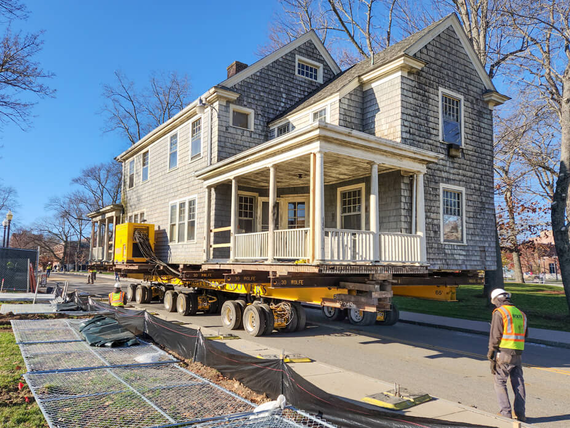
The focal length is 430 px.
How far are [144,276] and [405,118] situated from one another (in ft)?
44.7

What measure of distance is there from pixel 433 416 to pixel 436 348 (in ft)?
18.4

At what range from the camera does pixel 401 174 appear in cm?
1238

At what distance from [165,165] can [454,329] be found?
1392 centimetres

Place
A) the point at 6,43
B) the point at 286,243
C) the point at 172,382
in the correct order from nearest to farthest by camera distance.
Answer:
the point at 172,382
the point at 286,243
the point at 6,43

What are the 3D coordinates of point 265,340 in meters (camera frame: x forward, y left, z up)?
(11.44, 0.52, -3.36)

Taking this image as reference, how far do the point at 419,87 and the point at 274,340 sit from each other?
350 inches

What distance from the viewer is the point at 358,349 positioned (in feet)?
34.9

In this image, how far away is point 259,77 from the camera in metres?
17.5

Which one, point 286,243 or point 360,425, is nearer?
point 360,425

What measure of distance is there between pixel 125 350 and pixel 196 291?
8.46 metres

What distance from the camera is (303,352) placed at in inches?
397

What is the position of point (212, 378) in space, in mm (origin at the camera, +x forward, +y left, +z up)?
(6797, 1147, -2601)

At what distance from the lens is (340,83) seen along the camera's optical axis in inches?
612

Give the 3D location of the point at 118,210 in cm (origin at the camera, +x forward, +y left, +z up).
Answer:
(2456, 952, 23)

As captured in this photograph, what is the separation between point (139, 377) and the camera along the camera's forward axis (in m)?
6.55

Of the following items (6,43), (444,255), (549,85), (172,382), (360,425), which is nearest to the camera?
(360,425)

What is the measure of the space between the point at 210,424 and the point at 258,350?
5593 millimetres

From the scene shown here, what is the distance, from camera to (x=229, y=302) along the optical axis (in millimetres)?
13414

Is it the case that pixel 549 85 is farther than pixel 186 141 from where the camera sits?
Yes

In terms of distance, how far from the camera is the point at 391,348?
10.9 meters

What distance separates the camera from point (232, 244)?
13.2 m
